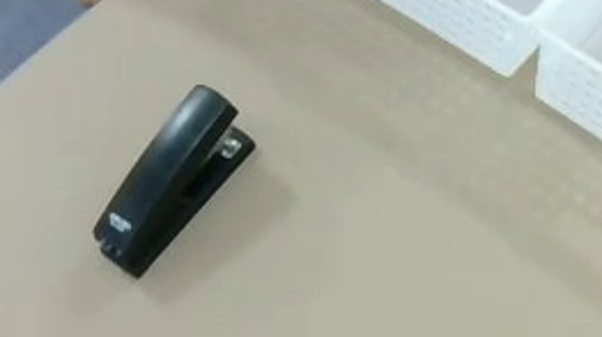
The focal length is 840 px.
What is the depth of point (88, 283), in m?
0.507
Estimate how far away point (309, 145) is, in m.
0.546
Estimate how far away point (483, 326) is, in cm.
49.4
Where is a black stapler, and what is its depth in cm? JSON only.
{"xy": [198, 147], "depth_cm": 48.7}
